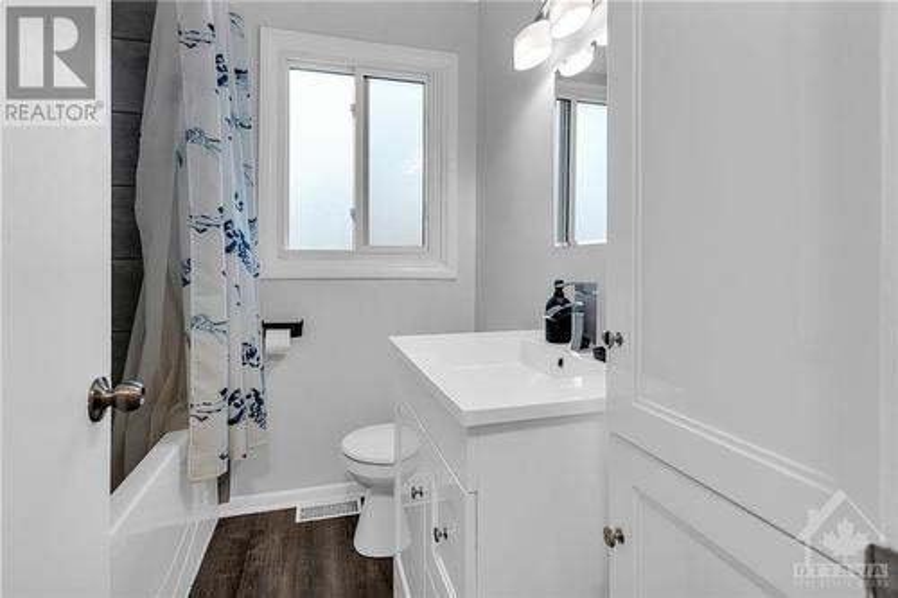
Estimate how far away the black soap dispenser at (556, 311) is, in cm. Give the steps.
Edge pixels: (559, 279), (558, 344)
Physical span ≈ 19.6 cm
Span in the image = √((559 - 558)² + (344 - 279)²) = 65 px
Focal length ≈ 480 px
Distance = focal length × physical span / span in the image = 480 × 19.6 / 65 = 144.7 cm
